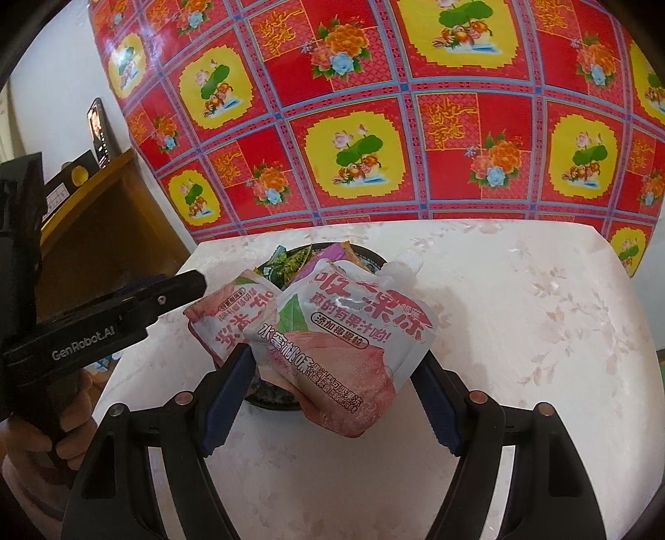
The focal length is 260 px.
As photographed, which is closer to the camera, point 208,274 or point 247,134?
point 247,134

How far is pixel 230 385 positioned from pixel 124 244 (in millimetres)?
661

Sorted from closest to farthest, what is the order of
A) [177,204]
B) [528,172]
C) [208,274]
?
[528,172] → [208,274] → [177,204]

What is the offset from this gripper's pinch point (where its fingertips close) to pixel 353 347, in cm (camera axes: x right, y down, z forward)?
(0.7, -0.9, -3.0)

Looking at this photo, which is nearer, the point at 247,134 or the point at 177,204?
the point at 247,134

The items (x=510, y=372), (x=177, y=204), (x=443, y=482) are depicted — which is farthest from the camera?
(x=177, y=204)

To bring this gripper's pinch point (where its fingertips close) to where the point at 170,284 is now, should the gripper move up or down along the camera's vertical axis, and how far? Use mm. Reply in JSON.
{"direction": "up", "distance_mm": 33}

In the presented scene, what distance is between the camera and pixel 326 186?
313mm

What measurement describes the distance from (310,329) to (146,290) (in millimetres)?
90

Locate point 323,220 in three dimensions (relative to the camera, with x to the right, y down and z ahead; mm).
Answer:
(-15, -82, 357)

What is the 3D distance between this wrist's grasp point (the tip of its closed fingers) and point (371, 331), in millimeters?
34

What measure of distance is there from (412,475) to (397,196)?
0.287 meters

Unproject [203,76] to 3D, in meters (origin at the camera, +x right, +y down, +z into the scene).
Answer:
(-0.166, -0.258, 0.217)

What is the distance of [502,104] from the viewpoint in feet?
0.560

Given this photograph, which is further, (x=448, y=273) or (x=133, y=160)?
(x=133, y=160)

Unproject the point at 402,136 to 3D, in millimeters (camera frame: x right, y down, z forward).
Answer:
(74, -153, 239)

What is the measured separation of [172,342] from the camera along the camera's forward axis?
0.846 ft

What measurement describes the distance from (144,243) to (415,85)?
1.949 ft

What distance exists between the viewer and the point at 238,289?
184 mm

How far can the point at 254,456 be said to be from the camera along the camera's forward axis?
0.148 meters

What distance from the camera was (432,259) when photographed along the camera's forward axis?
0.772 feet

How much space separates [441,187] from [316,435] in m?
0.281

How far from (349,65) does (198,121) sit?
22.2 cm

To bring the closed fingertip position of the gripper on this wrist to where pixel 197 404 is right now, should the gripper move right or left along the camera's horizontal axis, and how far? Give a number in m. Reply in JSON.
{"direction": "left", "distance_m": 0.046}

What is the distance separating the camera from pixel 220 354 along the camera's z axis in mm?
159

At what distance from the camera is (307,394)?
0.308ft

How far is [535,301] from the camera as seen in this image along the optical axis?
16.2cm
